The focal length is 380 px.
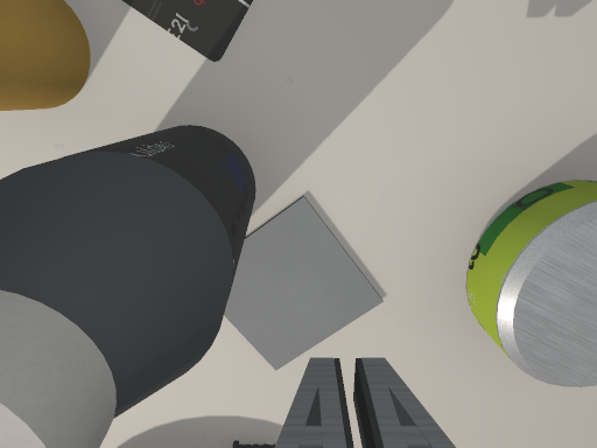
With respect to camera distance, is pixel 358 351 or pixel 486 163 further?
pixel 358 351

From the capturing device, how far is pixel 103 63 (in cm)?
14.4

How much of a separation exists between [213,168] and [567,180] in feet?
0.51

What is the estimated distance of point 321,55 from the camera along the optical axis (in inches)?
5.73

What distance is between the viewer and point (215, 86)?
148 mm

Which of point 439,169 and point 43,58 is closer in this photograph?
point 43,58

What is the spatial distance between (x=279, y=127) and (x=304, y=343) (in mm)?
102

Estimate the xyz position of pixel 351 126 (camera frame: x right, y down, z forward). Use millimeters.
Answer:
(22, -40, 155)

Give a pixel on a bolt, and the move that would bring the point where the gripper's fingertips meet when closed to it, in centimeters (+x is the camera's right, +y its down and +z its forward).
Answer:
(252,446), offset (-3.4, 8.8, 12.6)

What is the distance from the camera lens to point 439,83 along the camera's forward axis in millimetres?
151

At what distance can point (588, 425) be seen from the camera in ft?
0.69

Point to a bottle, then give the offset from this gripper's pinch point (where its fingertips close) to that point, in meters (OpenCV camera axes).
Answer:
(113, 278), offset (-0.037, -0.023, -0.021)

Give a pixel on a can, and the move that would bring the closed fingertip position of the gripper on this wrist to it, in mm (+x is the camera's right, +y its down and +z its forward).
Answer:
(541, 282), offset (81, -9, 65)

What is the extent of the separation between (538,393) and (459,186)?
0.421 ft

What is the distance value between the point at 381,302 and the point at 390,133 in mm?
78

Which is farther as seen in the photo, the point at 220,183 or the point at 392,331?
the point at 392,331

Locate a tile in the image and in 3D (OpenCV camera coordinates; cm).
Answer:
(295, 286), at (-0.1, 2.9, 17.4)

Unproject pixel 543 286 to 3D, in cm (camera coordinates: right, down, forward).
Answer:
(9.2, 2.3, 14.2)

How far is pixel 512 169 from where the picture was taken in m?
0.16

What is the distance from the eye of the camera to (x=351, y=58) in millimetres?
146

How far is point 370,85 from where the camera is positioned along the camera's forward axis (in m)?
0.15
